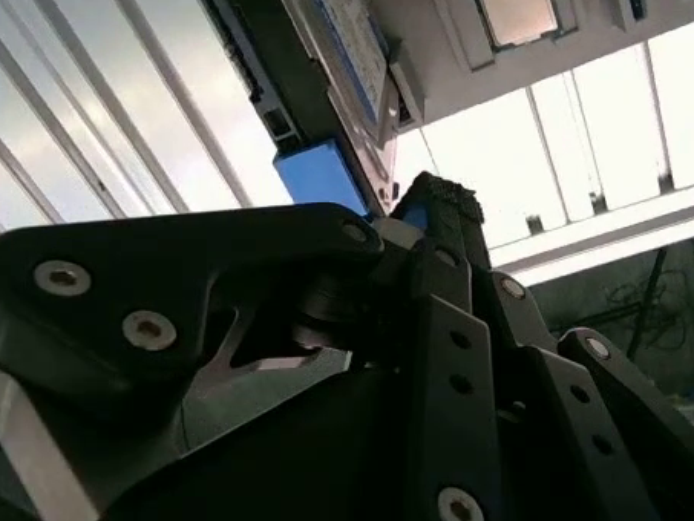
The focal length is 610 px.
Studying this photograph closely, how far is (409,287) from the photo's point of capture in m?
0.11

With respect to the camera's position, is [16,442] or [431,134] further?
[431,134]

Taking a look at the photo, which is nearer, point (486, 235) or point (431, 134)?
point (431, 134)

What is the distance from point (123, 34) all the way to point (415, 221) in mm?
254

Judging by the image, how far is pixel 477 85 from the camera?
0.31 m

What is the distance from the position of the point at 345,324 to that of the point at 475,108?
0.819ft

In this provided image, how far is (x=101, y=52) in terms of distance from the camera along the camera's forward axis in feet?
1.10

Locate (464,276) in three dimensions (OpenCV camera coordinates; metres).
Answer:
(0.023, 0.003, 0.117)

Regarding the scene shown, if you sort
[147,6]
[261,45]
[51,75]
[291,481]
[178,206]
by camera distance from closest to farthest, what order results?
[291,481]
[261,45]
[147,6]
[51,75]
[178,206]

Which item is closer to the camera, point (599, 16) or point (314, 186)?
point (314, 186)

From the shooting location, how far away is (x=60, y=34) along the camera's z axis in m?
0.33

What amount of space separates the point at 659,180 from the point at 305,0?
25.8 centimetres

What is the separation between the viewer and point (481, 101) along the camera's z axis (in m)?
0.32

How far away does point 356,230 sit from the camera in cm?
11.3

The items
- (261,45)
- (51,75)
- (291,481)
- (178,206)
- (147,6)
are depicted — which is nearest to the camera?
(291,481)

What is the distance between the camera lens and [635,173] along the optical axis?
341 millimetres

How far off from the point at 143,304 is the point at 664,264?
143.1 centimetres

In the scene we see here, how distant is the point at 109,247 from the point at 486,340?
0.187ft

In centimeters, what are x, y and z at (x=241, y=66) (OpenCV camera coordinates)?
(-3.0, -5.5, 17.4)

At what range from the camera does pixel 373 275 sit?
0.366 feet

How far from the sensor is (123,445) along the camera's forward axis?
72 millimetres

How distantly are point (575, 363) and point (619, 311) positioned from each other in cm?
139.6

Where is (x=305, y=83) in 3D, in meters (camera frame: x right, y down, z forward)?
(-0.012, -0.051, 0.174)
